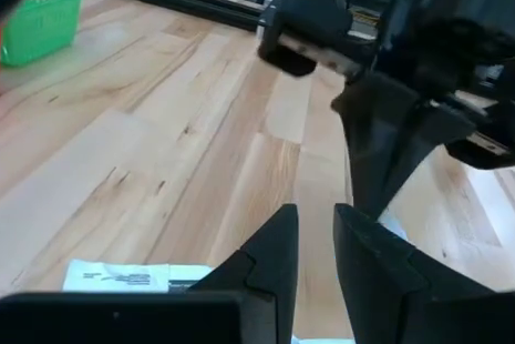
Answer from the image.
What distance along the pointing axis separates the jaws from the green bin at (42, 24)? Use cm. Roughly 26.2 cm
L/R offset to the green bin from the tips? Use cm. 24.0 cm left
Looking at this wrist-camera photo, should the end effector go up or down to be pointed right at the green bin? Up
